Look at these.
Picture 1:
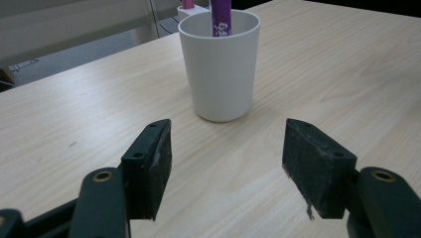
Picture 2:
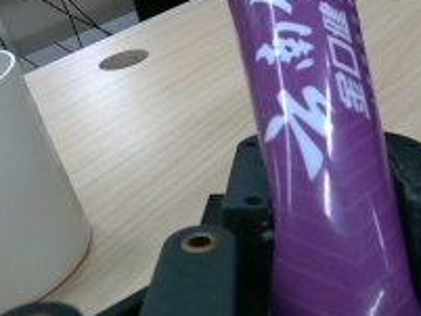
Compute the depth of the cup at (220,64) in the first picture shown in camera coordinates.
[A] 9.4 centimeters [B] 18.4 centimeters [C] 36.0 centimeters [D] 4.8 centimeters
[B] 18.4 centimeters
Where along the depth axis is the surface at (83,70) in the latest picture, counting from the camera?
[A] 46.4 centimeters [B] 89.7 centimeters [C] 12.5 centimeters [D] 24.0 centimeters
[A] 46.4 centimeters
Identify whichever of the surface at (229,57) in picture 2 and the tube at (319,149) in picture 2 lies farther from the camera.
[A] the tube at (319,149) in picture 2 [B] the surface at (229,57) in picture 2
[B] the surface at (229,57) in picture 2
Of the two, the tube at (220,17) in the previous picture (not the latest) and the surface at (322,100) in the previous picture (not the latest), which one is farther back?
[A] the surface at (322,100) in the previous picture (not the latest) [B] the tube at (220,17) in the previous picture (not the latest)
[A] the surface at (322,100) in the previous picture (not the latest)
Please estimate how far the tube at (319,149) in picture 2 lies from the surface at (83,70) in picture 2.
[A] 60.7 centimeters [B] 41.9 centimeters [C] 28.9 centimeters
[B] 41.9 centimeters
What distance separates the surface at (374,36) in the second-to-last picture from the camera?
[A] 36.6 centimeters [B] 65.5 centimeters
[A] 36.6 centimeters
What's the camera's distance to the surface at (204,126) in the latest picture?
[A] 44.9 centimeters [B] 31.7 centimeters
[B] 31.7 centimeters
